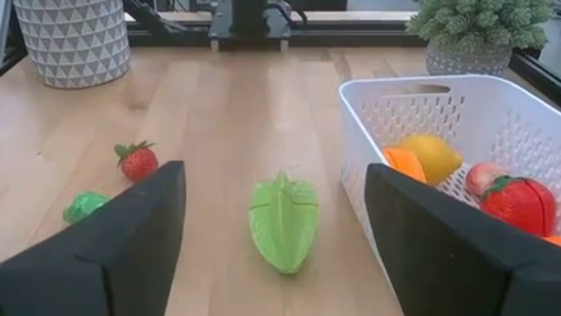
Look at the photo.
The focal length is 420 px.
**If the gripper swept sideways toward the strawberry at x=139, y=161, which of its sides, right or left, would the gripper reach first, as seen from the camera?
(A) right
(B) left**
(A) right

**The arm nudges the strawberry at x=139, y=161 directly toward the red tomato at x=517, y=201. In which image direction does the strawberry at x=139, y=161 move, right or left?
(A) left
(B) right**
(B) right

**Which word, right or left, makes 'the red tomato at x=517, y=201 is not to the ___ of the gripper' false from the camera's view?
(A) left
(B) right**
(B) right

